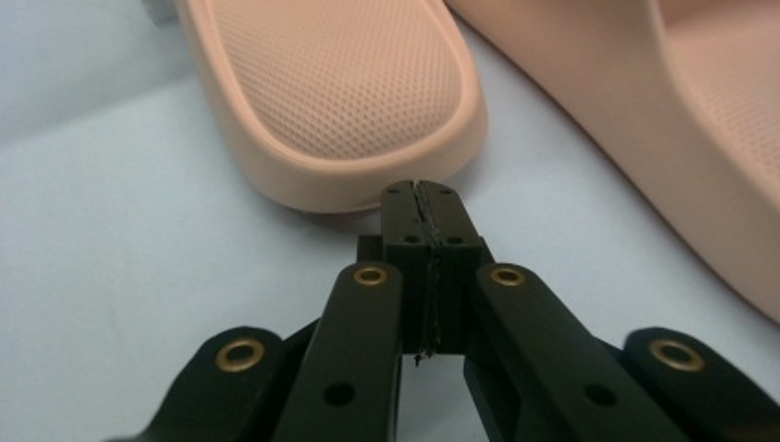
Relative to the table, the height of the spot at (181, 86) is 0.0 cm.
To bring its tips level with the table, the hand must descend 1.5 cm.
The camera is 11.3 cm above the table.
